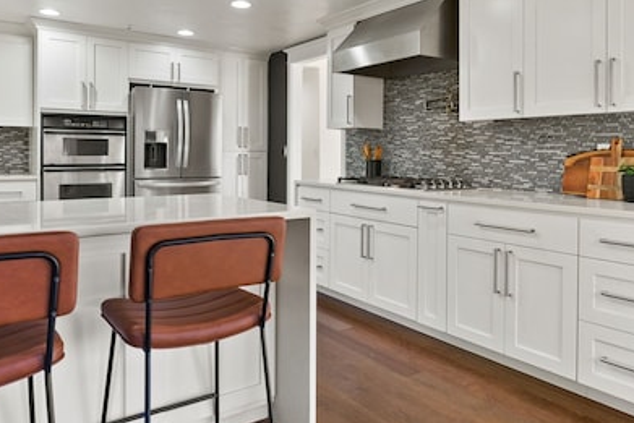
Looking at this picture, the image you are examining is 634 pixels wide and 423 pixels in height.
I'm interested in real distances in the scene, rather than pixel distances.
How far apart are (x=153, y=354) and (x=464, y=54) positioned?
8.25ft

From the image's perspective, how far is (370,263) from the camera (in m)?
3.55

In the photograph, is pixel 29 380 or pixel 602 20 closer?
pixel 29 380

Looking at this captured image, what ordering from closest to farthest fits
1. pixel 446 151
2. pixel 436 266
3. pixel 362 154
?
pixel 436 266
pixel 446 151
pixel 362 154

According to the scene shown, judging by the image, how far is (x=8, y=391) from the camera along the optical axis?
1.65m

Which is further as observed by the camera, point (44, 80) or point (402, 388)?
point (44, 80)

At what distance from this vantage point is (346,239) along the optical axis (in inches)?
148

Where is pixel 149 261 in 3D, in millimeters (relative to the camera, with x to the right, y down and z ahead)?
(-438, 128, 1381)

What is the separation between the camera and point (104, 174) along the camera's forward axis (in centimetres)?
490

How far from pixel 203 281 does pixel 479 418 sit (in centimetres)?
144

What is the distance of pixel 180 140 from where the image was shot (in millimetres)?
5232

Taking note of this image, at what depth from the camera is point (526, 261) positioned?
2.59 m

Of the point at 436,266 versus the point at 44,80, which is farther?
the point at 44,80

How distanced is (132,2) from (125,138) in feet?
5.04

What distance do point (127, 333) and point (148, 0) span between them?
10.2ft

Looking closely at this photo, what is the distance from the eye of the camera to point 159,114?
5.10m

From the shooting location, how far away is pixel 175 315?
5.21 ft

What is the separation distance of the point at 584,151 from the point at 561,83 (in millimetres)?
457

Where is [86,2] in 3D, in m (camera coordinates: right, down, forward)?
(-1.76, -1.60, 3.84)

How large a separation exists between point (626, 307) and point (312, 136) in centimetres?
445

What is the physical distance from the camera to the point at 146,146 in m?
5.07

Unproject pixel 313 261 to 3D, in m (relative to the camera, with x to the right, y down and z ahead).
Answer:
(-0.01, 0.18, 1.96)

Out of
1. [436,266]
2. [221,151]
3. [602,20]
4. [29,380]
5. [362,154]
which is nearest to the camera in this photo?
[29,380]
